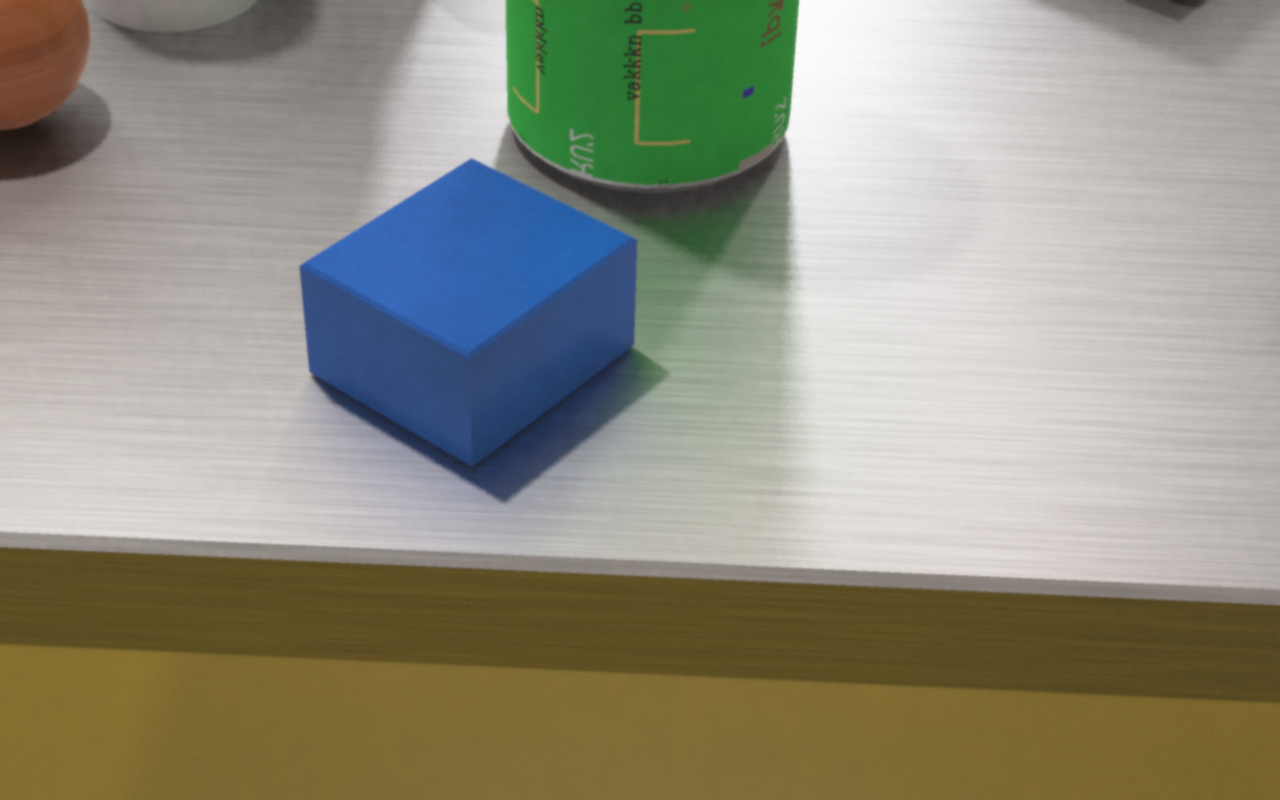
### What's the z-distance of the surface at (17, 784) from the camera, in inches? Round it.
56 inches.

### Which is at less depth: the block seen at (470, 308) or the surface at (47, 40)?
The block seen at (470, 308).

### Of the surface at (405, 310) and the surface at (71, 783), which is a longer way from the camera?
The surface at (71, 783).

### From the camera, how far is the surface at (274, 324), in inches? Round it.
18 inches.

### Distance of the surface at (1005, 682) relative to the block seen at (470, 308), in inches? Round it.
5 inches.

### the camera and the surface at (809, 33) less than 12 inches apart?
No.

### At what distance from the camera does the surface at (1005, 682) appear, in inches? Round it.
16 inches.

